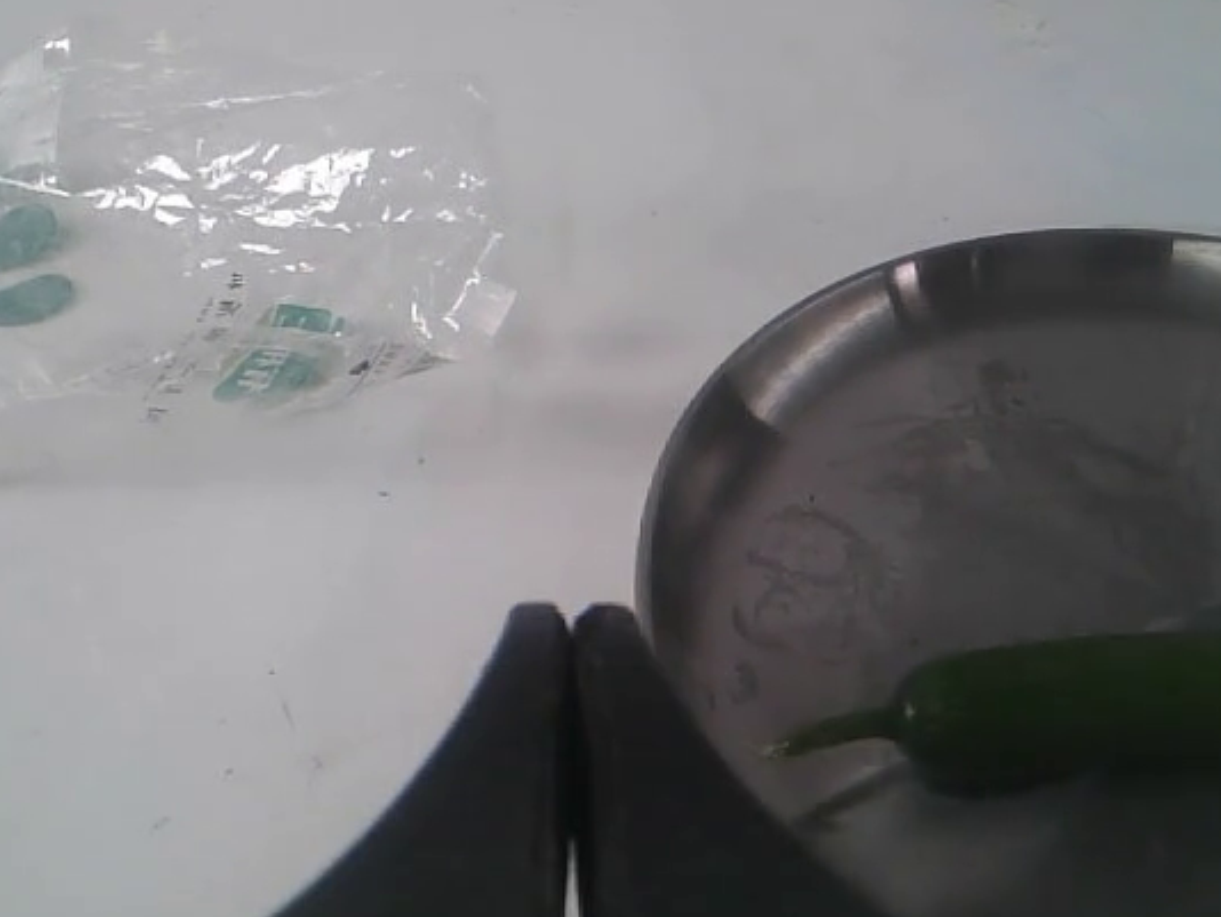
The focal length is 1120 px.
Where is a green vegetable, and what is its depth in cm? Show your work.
Pixel: (1167, 700)
Opposite edges: (1025, 645), (1035, 782)
Apparent size = sqrt((1035 - 1025)^2 + (782 - 645)^2) = 137 px
True size: about 2.6 cm
Depth = focal length * true size / apparent size = 1120 * 2.6 / 137 = 21.3 cm
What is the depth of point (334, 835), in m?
0.23
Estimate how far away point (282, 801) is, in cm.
24.2
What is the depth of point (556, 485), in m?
0.30
